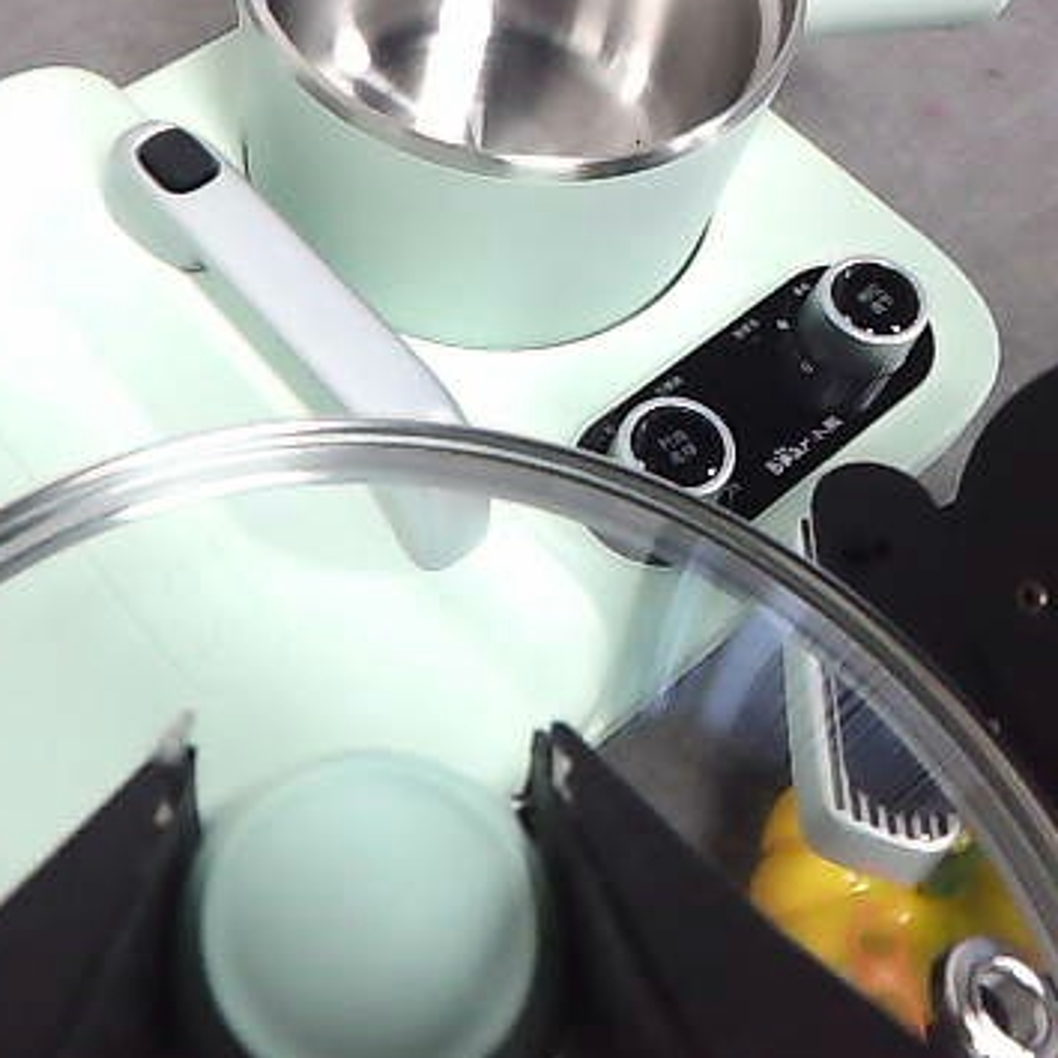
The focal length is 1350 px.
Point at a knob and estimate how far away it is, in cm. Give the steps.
Pixel: (865, 309)
Edges: (860, 258), (860, 404)
Span in the image = 404 - 258 = 146 px
Physical span ≈ 4.5 cm
Depth = focal length · physical span / span in the image = 1350 · 4.5 / 146 = 41.6 cm
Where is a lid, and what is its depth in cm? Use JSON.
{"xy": [213, 593], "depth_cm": 33.0}
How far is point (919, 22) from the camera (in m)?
0.426
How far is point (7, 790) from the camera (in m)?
0.307
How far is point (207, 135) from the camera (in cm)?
44.1
